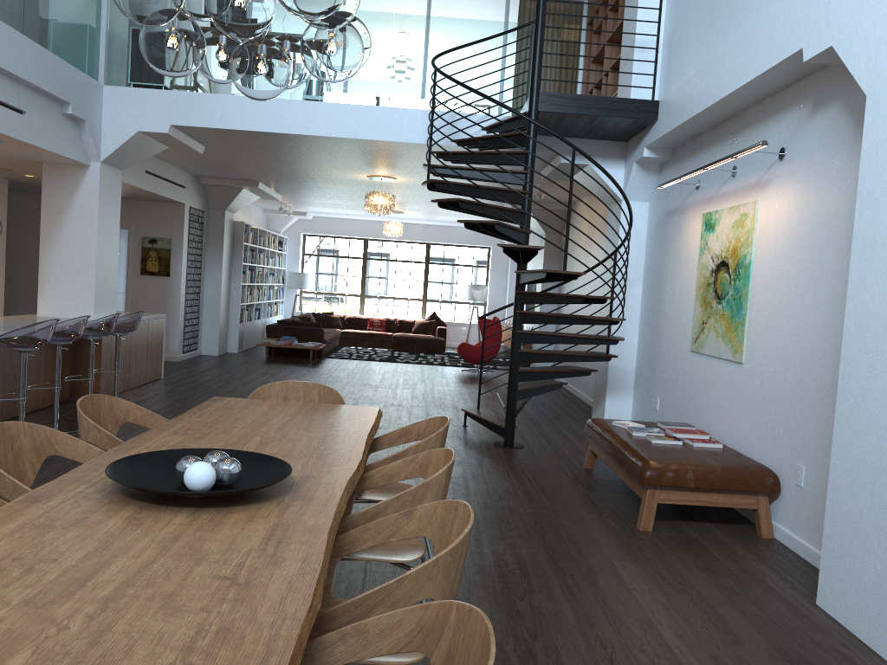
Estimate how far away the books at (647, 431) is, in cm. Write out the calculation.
Edge pixels: (627, 431), (663, 431)
Real size ~ 27.8 cm
Apparent size = 663 - 627 = 36 px
Focal length ~ 770 px
Depth = focal length * real size / apparent size = 770 * 27.8 / 36 = 594.6 cm
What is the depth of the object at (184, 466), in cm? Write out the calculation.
Edge pixels: (199, 457), (178, 481)
Real size ~ 10.7 cm
Apparent size = sqrt((199 - 178)**2 + (481 - 457)**2) = 32 px
Depth = focal length * real size / apparent size = 770 * 10.7 / 32 = 257.5 cm
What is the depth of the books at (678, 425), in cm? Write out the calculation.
Edge pixels: (657, 425), (694, 426)
Real size ~ 30.6 cm
Apparent size = sqrt((694 - 657)**2 + (426 - 425)**2) = 37 px
Depth = focal length * real size / apparent size = 770 * 30.6 / 37 = 636.8 cm
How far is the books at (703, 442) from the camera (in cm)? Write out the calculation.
Edge pixels: (683, 442), (722, 444)
Real size ~ 28.5 cm
Apparent size = sqrt((722 - 683)**2 + (444 - 442)**2) = 39 px
Depth = focal length * real size / apparent size = 770 * 28.5 / 39 = 562.7 cm
